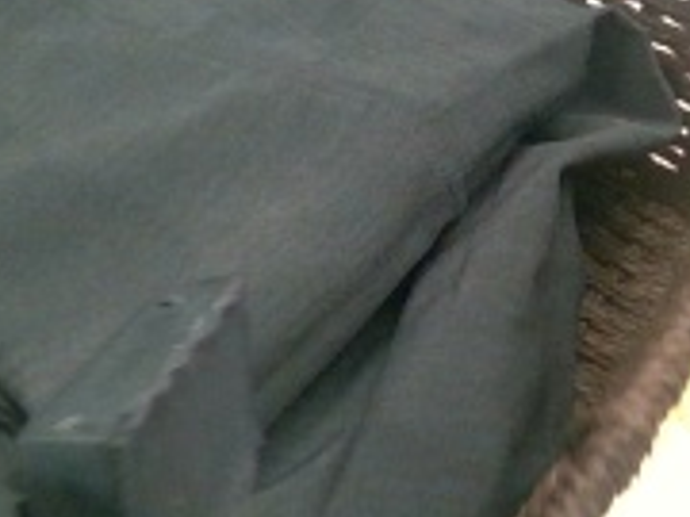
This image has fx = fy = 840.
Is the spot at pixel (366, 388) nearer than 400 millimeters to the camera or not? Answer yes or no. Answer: yes
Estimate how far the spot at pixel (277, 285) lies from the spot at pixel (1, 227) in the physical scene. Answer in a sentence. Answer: The direct distance between the spot at pixel (1, 227) and the spot at pixel (277, 285) works out to 88 millimeters.
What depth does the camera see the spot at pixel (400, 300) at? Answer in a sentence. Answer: Along the camera's viewing axis, the spot at pixel (400, 300) is 234 millimeters out.
